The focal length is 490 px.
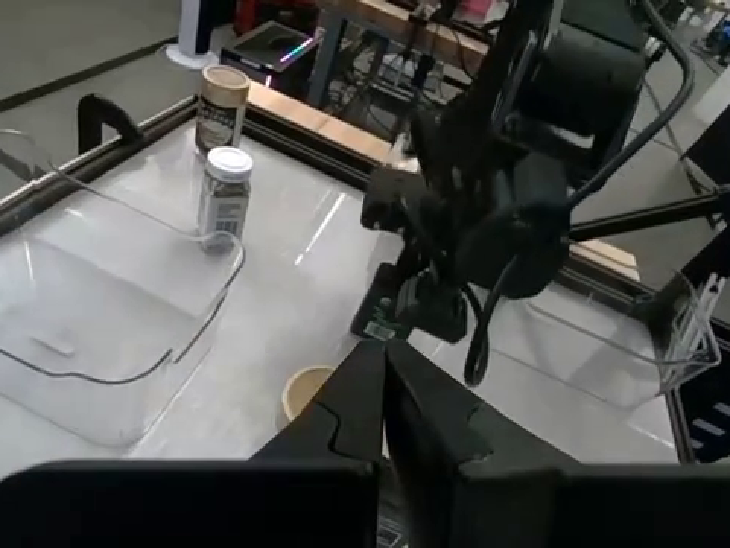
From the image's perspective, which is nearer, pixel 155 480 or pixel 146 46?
pixel 155 480

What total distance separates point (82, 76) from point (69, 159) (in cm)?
226.8

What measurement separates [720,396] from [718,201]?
310 millimetres

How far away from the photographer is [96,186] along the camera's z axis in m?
0.554

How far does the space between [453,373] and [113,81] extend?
262.2 cm

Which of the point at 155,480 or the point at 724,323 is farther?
the point at 724,323

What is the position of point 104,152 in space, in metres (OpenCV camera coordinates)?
(-0.316, -0.146, 0.580)

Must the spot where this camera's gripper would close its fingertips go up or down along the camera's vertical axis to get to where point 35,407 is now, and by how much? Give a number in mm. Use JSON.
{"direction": "down", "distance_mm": 82}

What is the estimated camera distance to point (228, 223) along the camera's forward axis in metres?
0.518

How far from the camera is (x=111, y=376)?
0.400 meters

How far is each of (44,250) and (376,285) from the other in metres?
0.326

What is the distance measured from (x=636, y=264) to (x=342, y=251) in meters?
0.448

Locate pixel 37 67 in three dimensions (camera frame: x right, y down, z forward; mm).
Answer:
(-1612, -1014, 2332)

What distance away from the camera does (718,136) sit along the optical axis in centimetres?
374.7

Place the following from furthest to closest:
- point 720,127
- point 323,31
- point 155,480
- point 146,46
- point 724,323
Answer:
point 720,127 → point 146,46 → point 323,31 → point 724,323 → point 155,480

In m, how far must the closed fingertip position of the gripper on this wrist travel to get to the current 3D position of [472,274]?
0.204

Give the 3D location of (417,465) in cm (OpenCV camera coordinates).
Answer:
(0.8, 2.9, 7.5)

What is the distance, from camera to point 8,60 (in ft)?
7.536

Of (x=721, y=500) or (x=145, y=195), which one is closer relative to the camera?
(x=721, y=500)

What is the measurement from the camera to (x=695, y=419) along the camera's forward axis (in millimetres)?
768

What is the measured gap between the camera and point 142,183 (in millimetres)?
582

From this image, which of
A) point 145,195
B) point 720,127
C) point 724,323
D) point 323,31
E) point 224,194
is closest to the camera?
point 224,194

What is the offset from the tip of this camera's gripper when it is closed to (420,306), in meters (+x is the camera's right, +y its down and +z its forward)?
(0.035, 0.004, 0.249)

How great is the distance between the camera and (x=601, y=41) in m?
0.293

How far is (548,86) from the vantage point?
0.295 m

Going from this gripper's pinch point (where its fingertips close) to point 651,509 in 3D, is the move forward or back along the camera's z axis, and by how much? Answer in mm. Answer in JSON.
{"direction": "back", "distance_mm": 74}

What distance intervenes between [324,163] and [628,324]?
1.594ft
